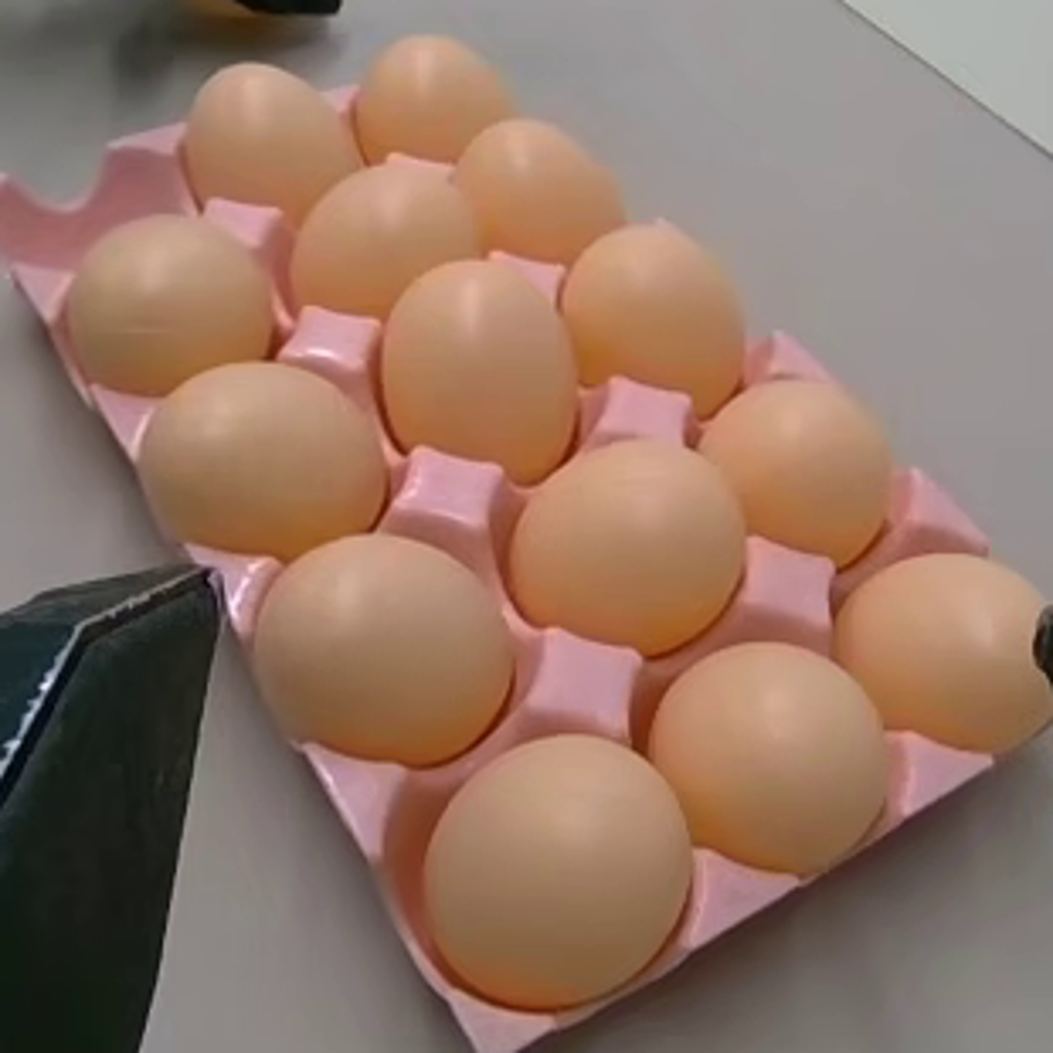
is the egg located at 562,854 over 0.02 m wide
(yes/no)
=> yes
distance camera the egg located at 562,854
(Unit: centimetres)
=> 20
